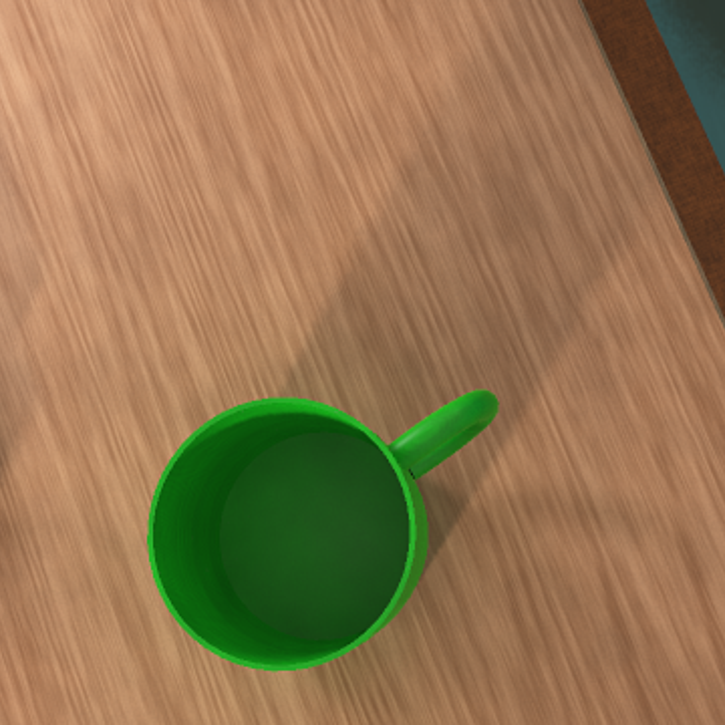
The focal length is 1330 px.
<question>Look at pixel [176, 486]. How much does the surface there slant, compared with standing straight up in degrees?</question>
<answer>approximately 1°</answer>
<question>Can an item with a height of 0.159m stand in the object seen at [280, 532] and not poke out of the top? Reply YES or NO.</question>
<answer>NO</answer>
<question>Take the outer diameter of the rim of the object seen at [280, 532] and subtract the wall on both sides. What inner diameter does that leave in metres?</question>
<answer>approximately 0.078m</answer>
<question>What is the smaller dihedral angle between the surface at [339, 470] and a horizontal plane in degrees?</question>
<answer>approximately 0°</answer>
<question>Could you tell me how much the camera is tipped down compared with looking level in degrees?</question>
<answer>approximately 79°</answer>
